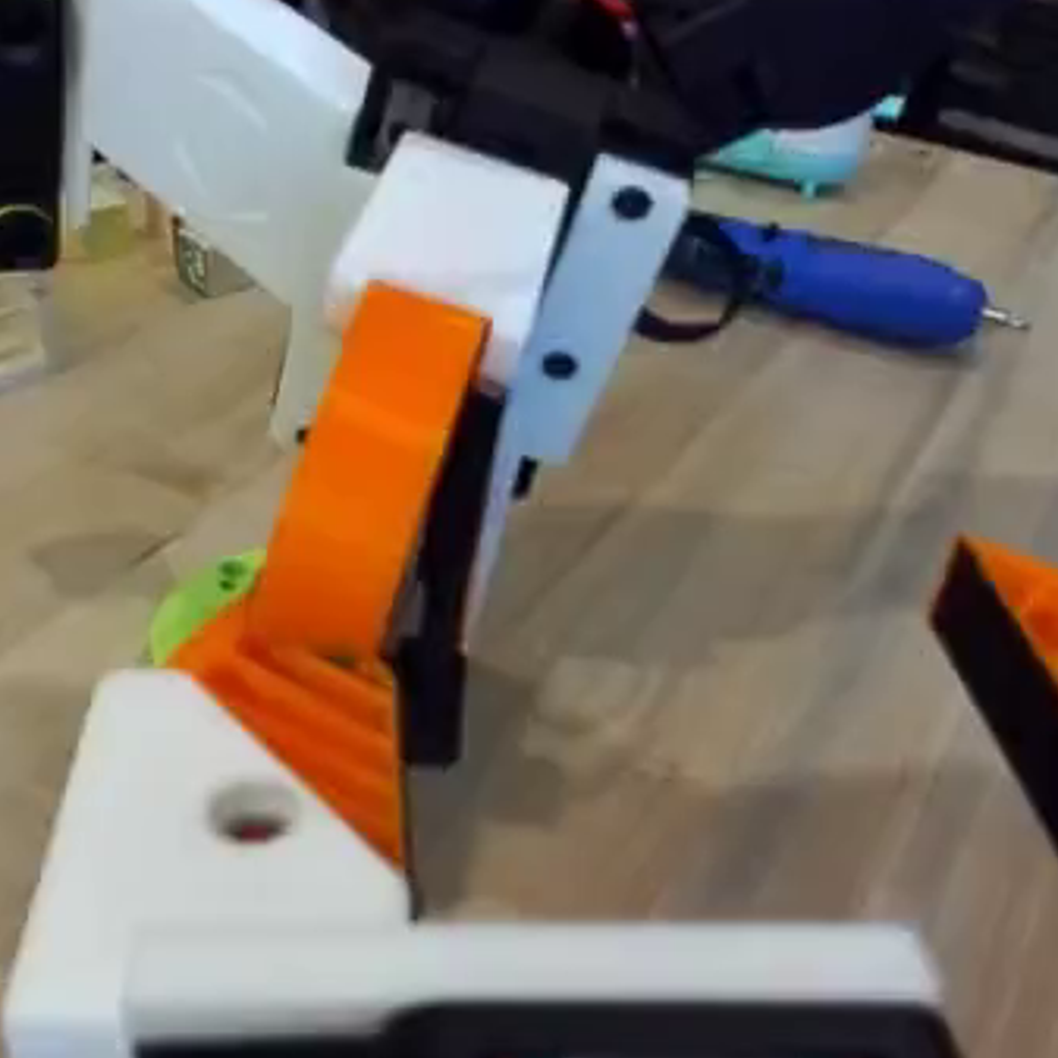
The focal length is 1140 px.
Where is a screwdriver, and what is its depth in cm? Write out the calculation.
Location: (890, 296)
Edge pixels: (839, 329), (860, 247)
Span in the image = sqrt((860 - 839)^2 + (329 - 247)^2) = 85 px
Actual span ≈ 4.4 cm
Distance from the camera = focal length * actual span / span in the image = 1140 * 4.4 / 85 = 59.0 cm
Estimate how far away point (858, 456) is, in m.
0.53
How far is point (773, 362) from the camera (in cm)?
59.5
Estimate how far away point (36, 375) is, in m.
0.54
